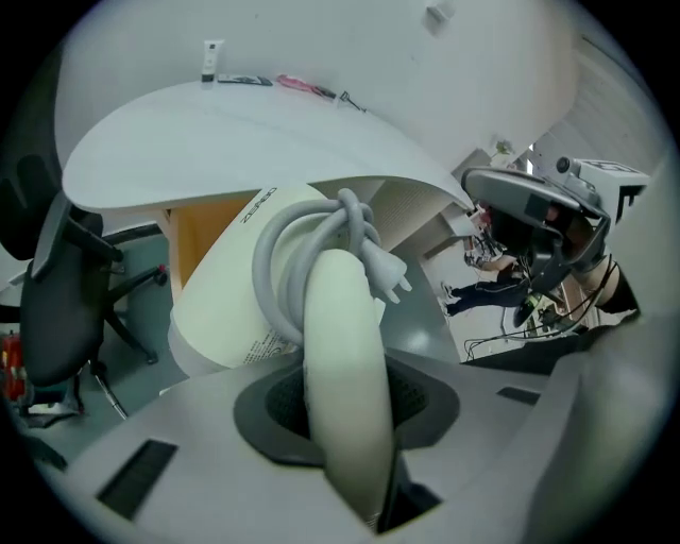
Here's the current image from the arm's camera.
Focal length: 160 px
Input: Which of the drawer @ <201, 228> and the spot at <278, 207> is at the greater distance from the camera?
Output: drawer @ <201, 228>
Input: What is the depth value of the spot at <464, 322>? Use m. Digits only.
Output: 1.792
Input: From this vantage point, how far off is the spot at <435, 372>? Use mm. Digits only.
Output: 64
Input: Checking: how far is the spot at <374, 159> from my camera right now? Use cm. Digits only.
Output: 22.3
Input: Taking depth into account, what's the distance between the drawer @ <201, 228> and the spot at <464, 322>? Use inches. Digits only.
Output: 102.4
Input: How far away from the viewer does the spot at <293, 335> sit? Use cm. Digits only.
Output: 7.7
